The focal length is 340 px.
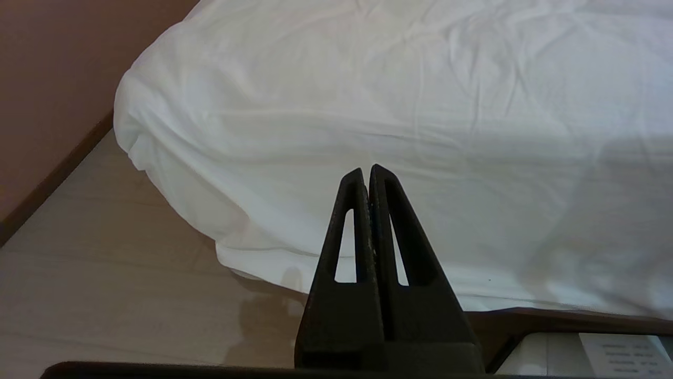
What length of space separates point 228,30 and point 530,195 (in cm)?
38.6

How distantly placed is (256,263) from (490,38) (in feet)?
1.287

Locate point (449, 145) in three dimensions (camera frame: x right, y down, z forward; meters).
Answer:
(0.106, -0.047, 0.323)

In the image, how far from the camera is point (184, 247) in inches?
35.81

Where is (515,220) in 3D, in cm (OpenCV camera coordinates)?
(19.3, 2.7, 37.0)

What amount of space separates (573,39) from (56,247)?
1.214 metres

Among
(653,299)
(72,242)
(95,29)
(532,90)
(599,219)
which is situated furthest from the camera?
(95,29)

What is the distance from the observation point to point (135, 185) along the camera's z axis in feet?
3.510

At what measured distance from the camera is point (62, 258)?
3.016 feet

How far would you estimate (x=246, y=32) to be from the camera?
0.406 meters

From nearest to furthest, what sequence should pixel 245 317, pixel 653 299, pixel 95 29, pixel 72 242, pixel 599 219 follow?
pixel 599 219, pixel 653 299, pixel 245 317, pixel 72 242, pixel 95 29

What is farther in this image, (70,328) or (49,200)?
(49,200)

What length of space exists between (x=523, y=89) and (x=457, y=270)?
0.776 feet

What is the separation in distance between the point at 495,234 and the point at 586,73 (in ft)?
0.596

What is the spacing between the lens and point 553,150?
1.012ft

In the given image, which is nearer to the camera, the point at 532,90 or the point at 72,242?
the point at 532,90

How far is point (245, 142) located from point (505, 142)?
10.21 inches

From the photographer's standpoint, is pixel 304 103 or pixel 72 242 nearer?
pixel 304 103

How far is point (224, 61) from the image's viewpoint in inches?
14.93

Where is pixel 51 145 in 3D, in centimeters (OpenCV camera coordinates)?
(-89.2, -15.7, 107.0)

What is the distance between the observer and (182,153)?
0.385 m

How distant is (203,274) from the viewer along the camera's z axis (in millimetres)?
855

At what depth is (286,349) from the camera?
729 mm
